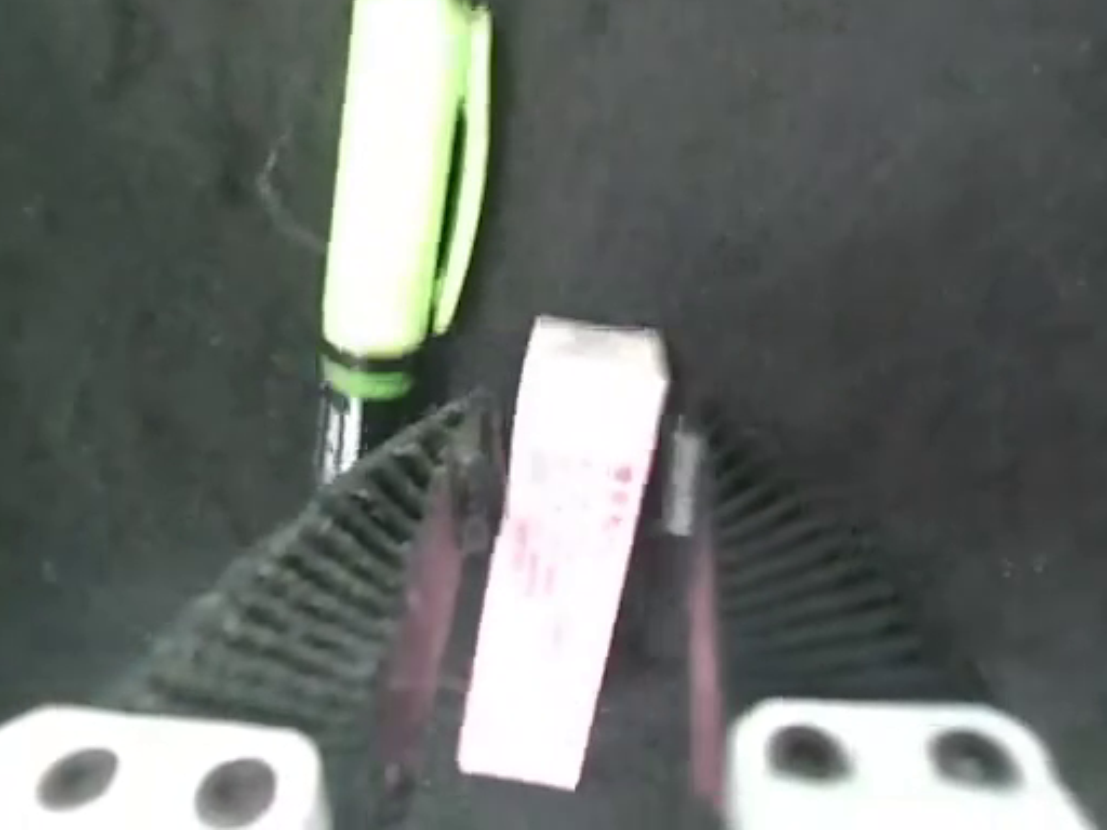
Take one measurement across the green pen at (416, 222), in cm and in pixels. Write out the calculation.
Real size ≈ 1.7 cm
Edge pixels: (331, 213), (475, 229)
Size in the image = √((475 − 331)² + (229 − 213)²) = 145 px
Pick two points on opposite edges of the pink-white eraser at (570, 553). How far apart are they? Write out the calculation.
Real size ≈ 1.7 cm
Edge pixels: (494, 540), (630, 564)
Size in the image = √((630 − 494)² + (564 − 540)²) = 138 px
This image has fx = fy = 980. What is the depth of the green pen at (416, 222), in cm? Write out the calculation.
Distance = focal length × real size ÷ size in the image = 980 × 1.7 ÷ 145 = 11.5 cm
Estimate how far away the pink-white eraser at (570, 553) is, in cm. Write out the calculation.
Distance = focal length × real size ÷ size in the image = 980 × 1.7 ÷ 138 = 12.1 cm
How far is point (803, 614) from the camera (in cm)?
9.3
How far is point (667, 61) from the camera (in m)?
0.113
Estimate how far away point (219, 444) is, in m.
0.132
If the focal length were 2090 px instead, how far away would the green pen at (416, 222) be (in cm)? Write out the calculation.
Distance = focal length × real size ÷ size in the image = 2090 × 1.7 ÷ 145 = 24.5 cm
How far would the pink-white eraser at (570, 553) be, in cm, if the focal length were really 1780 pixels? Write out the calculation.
Distance = focal length × real size ÷ size in the image = 1780 × 1.7 ÷ 138 = 21.9 cm
